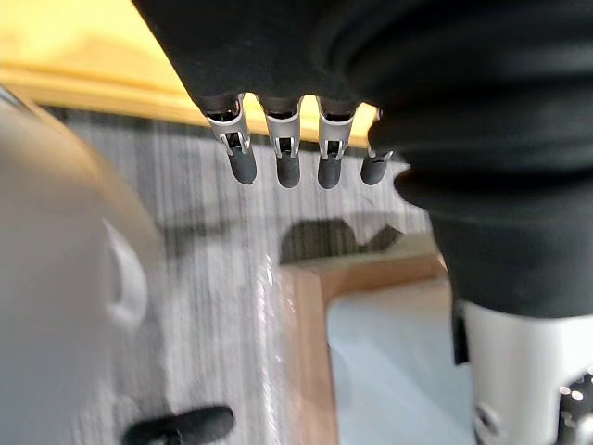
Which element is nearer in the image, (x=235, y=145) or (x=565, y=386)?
(x=565, y=386)

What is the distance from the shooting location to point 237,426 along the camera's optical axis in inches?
20.62

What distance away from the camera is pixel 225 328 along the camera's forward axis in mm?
526

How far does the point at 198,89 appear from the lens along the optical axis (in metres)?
0.09

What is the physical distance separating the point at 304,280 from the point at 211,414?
294mm

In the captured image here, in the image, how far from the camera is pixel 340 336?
1.321 feet

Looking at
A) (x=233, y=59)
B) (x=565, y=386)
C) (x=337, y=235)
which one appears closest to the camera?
(x=565, y=386)

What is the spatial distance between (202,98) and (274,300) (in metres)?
0.51

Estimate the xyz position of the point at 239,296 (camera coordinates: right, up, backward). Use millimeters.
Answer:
(-129, -126, -541)

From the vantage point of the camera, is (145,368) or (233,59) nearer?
(233,59)

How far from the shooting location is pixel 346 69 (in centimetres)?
6.6

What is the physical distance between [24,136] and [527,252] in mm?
183

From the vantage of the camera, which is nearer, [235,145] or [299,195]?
[235,145]

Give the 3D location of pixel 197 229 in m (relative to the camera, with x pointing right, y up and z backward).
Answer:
(-0.201, 0.003, -0.518)

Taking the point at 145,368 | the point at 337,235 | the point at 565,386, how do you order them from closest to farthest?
the point at 565,386
the point at 145,368
the point at 337,235

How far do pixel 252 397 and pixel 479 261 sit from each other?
589 millimetres

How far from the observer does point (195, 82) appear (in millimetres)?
88

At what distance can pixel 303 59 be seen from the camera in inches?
2.81

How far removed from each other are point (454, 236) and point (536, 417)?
3.9cm

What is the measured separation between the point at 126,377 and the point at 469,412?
49.4cm

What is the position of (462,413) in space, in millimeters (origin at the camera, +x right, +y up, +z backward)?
(124, -145, -223)

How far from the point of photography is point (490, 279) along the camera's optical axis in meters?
0.06

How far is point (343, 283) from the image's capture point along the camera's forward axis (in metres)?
0.44
